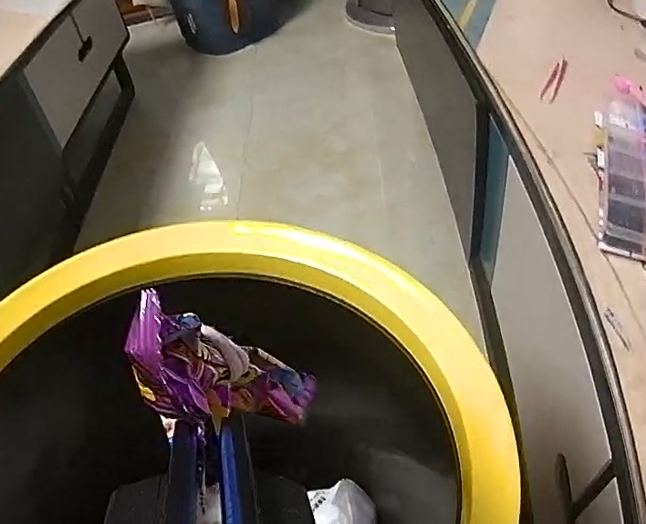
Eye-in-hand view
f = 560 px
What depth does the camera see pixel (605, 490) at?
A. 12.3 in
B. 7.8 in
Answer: A
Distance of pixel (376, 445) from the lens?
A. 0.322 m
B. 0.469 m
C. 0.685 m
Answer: A
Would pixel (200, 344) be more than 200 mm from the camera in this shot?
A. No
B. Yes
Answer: A
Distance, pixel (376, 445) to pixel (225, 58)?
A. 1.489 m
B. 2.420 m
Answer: A
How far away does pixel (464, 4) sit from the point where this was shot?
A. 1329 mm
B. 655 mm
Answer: B
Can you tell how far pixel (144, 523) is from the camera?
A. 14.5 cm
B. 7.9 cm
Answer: B
